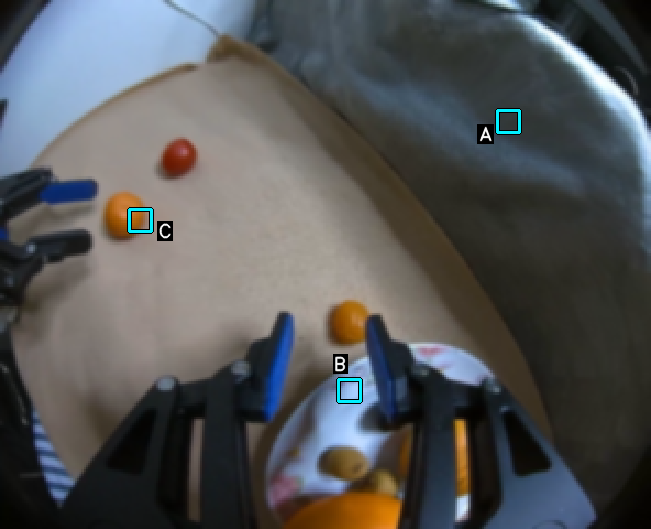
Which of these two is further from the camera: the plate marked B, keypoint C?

Keypoint C

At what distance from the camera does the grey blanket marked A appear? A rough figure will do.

Around 0.10 metres

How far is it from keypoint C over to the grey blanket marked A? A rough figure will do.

Around 0.26 metres

